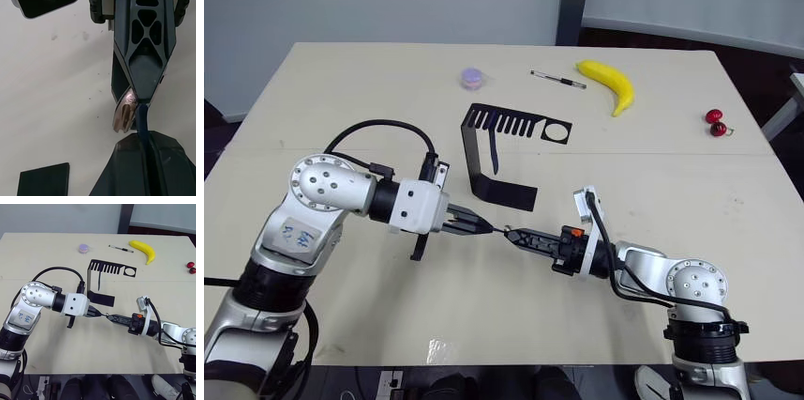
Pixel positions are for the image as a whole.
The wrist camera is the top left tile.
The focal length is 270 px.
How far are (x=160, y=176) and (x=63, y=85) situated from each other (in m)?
0.257

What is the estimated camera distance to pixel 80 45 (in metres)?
0.337

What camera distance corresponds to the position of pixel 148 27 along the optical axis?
0.116 metres

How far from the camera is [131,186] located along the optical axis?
0.209ft

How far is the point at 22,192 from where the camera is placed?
10.31 inches

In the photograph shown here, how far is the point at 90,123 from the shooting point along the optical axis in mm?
267

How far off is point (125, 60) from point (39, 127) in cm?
20.8

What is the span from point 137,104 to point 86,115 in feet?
0.545

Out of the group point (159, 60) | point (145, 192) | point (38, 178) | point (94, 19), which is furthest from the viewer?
point (38, 178)

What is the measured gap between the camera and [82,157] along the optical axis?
250 mm

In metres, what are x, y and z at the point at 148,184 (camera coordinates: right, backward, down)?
(0.013, -0.064, 0.022)

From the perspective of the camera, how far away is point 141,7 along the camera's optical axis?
0.119 m

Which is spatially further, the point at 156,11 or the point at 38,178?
the point at 38,178

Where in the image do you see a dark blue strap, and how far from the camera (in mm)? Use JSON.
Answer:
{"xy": [143, 124], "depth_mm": 92}

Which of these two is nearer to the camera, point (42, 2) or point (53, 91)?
point (42, 2)

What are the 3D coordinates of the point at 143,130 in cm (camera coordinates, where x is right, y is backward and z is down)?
(1.6, -9.0, 1.1)

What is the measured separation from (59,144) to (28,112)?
7.1 centimetres

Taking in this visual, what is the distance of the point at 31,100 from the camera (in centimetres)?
33.1
